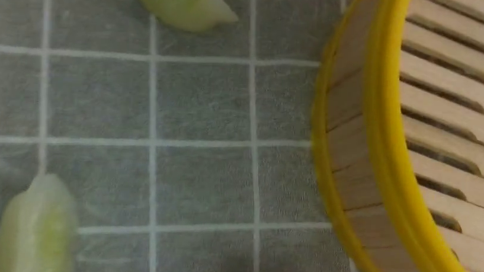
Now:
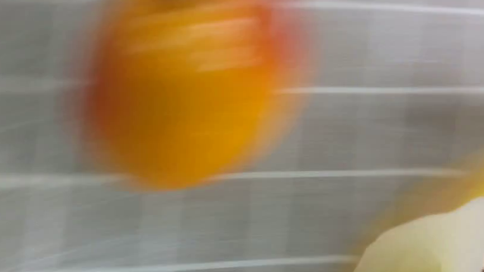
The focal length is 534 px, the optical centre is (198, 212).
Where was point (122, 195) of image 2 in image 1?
out of view
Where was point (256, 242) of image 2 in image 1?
out of view
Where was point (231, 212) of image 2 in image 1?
out of view
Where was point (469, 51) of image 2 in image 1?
out of view
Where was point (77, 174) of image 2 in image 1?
out of view
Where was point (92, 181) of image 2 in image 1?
out of view
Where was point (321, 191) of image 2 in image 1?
out of view
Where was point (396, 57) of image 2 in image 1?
out of view
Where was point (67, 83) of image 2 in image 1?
out of view
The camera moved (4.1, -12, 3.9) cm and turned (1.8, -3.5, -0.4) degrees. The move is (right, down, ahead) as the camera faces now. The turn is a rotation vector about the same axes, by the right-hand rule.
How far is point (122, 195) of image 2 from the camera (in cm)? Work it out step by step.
In image 1: out of view, so can't triangulate
Depth: about 22.6 cm
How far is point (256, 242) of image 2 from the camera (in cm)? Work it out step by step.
In image 1: out of view, so can't triangulate
Depth: about 23.2 cm
